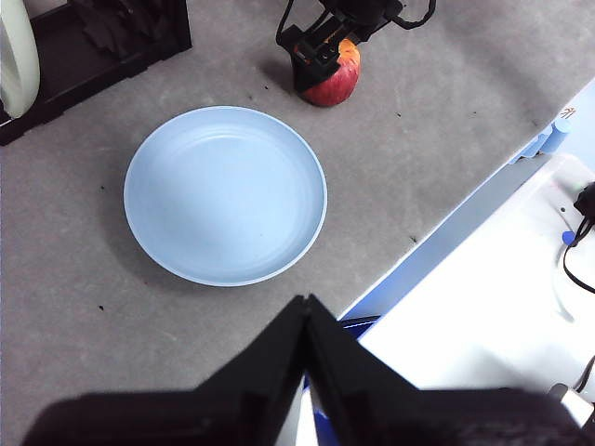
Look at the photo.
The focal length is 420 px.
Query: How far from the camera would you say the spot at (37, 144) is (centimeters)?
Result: 43.7 cm
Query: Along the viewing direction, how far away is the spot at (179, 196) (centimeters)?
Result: 43.3 cm
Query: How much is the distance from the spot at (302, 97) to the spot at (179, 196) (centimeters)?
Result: 19.4 cm
